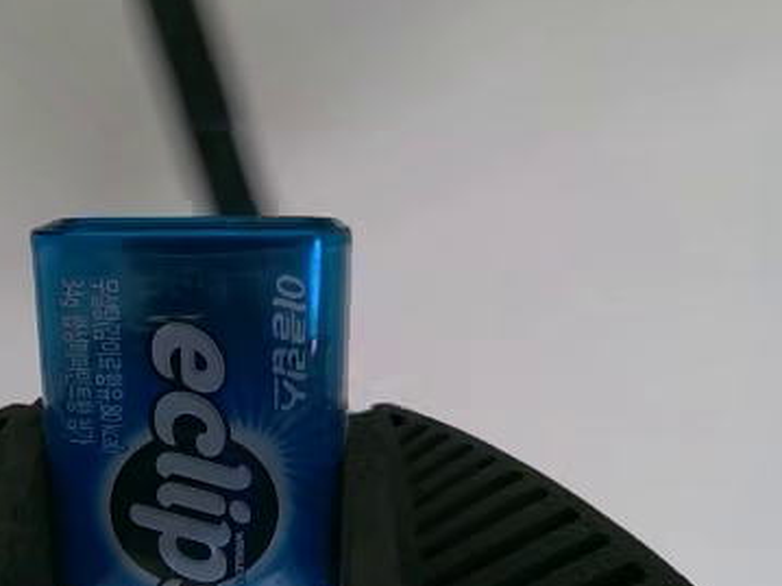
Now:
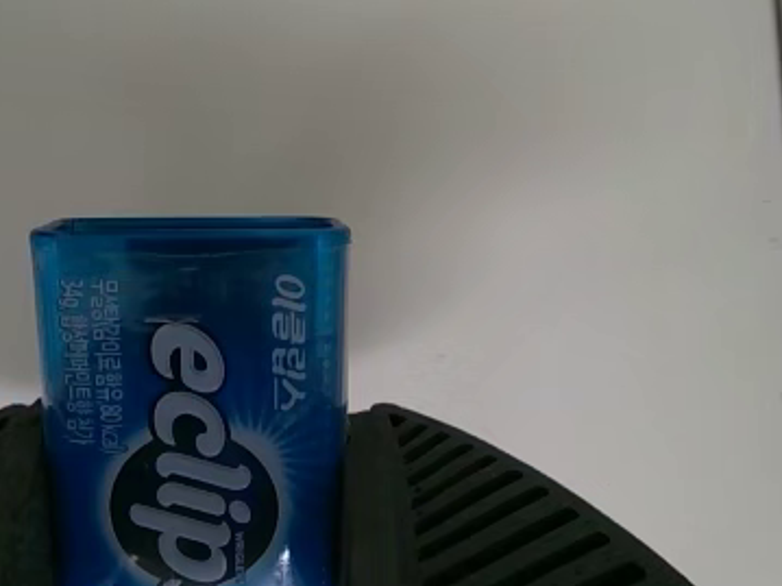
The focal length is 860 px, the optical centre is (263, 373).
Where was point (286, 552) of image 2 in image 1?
moved
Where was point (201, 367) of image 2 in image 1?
moved
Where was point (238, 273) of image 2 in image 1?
moved
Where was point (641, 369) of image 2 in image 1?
out of view
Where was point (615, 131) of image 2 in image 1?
out of view
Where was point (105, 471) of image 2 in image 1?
moved
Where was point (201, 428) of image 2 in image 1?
moved
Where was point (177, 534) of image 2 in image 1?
moved
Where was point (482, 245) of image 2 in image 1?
out of view
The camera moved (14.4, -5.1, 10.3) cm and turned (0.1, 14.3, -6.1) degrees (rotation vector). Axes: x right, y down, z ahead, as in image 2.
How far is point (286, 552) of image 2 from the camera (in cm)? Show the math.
In image 1: it moved, so can't triangulate
Depth ≈ 10.6 cm
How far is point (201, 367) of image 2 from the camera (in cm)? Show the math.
In image 1: it moved, so can't triangulate
Depth ≈ 10.1 cm
